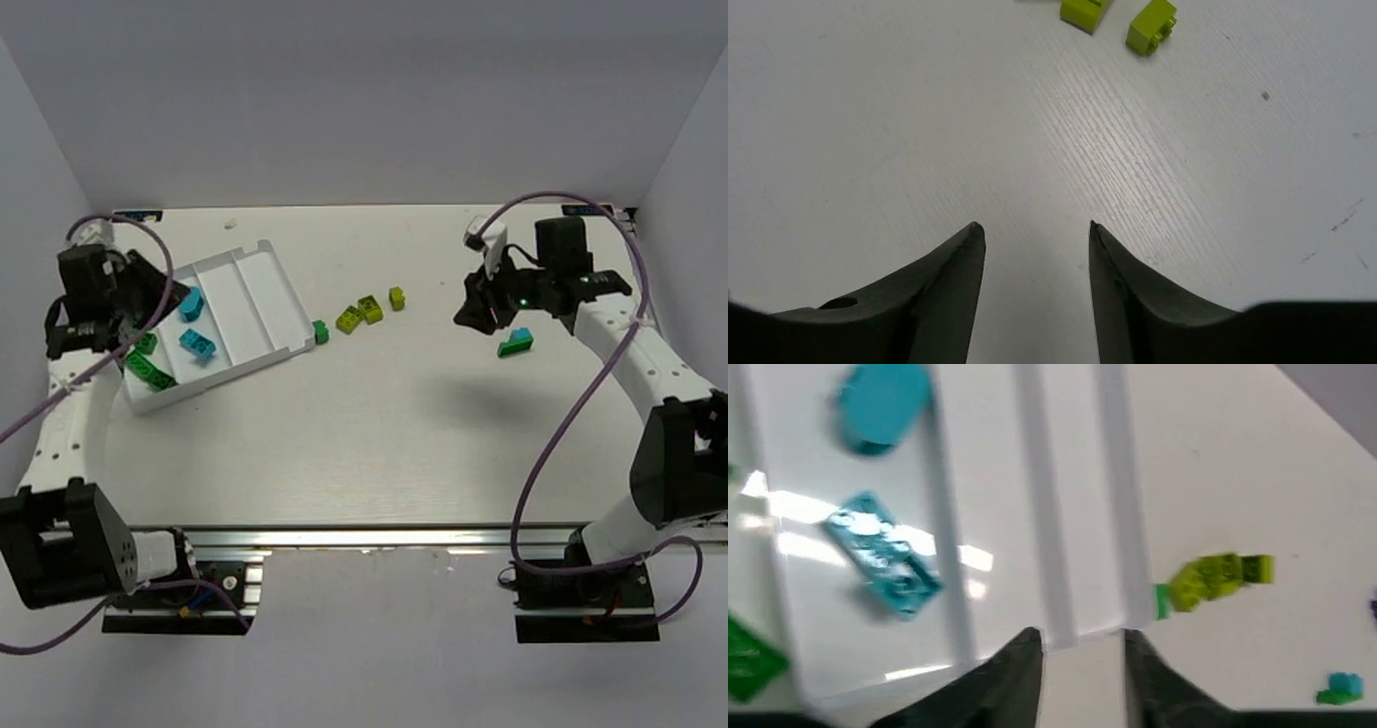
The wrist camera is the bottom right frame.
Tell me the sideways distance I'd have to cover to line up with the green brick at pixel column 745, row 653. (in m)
0.186 m left
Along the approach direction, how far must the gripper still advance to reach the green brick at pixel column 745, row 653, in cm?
4.6 cm
